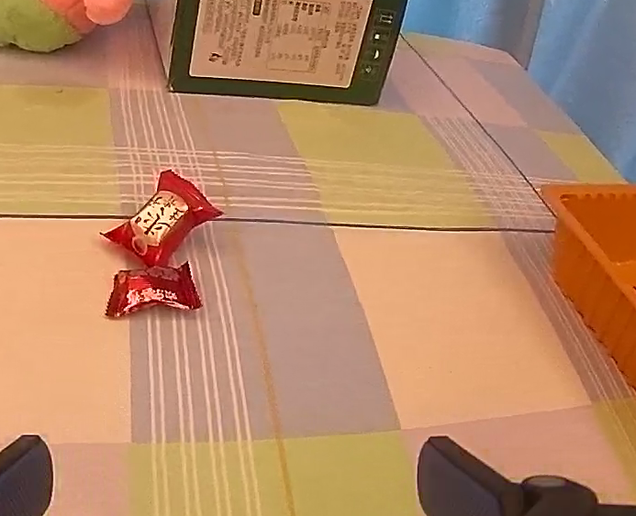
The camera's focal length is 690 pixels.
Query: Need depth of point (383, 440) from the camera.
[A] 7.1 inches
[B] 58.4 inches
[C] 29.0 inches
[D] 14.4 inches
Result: [D]
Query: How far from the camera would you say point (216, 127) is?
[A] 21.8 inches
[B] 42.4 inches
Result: [A]
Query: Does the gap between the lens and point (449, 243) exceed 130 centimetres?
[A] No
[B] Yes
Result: [A]
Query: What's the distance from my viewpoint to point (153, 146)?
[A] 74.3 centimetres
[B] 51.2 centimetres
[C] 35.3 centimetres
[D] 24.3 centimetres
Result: [B]
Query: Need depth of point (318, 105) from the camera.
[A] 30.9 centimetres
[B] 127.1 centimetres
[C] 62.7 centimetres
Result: [C]
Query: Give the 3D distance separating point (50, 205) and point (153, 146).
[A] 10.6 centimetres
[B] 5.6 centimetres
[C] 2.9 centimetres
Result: [A]
